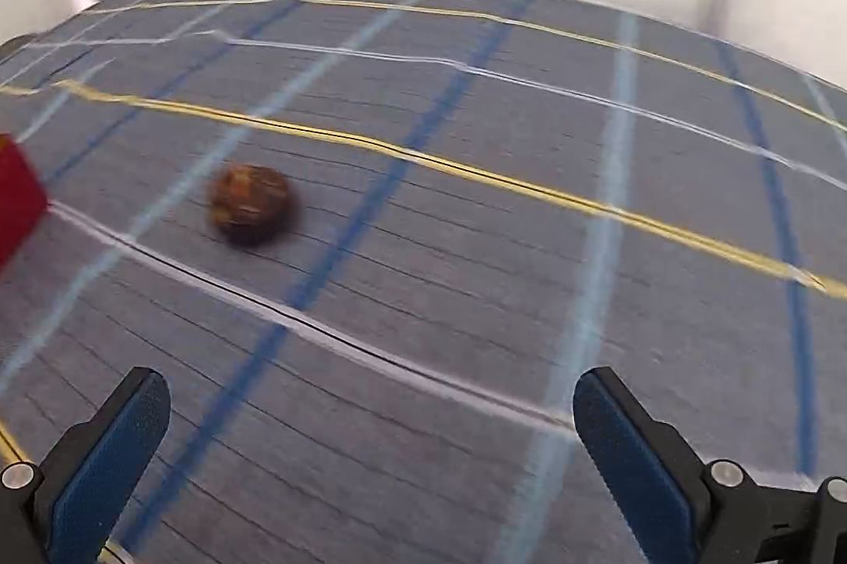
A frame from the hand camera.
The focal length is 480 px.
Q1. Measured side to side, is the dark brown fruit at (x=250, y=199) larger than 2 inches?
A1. nope

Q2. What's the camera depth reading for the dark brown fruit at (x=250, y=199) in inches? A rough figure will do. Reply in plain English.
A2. The camera is 8 inches from the dark brown fruit at (x=250, y=199).

